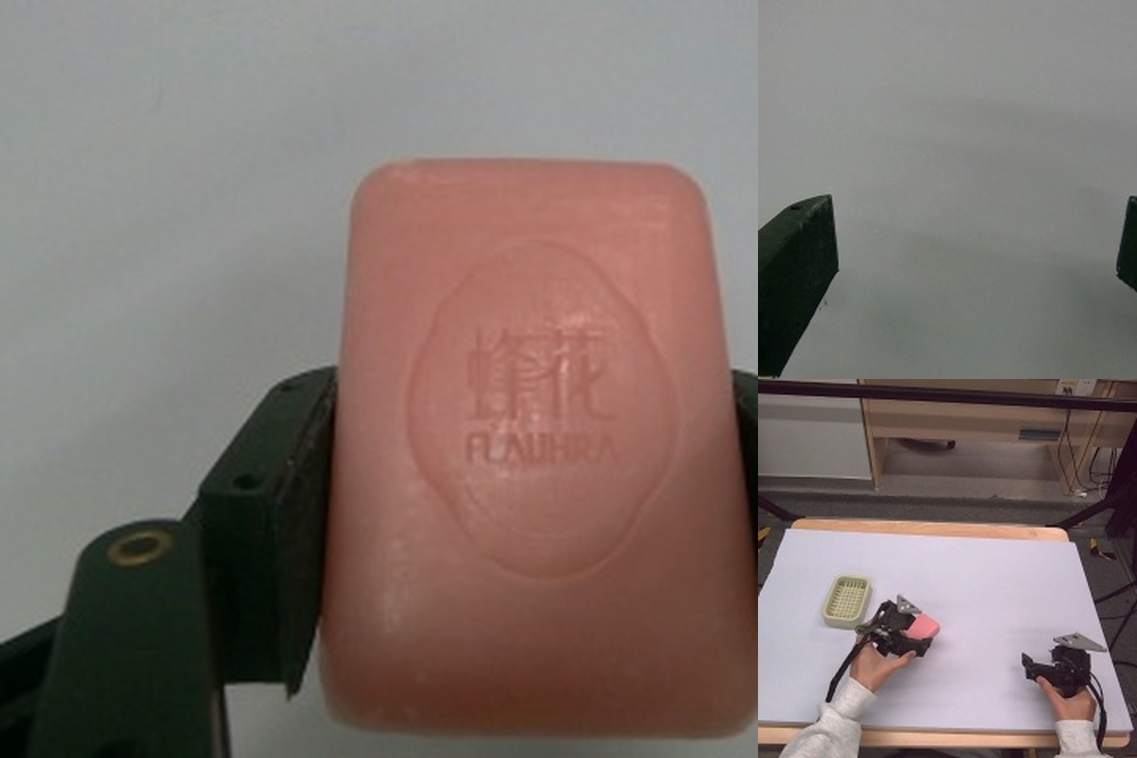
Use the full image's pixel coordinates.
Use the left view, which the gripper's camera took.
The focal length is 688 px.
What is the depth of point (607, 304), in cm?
8.6
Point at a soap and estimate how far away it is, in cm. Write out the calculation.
Position in the image: (541, 459)
Opposite edges: (336, 448), (737, 448)
Size in pixels = 737 - 336 = 401 px
Actual size ~ 4.9 cm
Depth = focal length * actual size / size in pixels = 688 * 4.9 / 401 = 8.4 cm
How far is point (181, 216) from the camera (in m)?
0.169
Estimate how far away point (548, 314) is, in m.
0.086
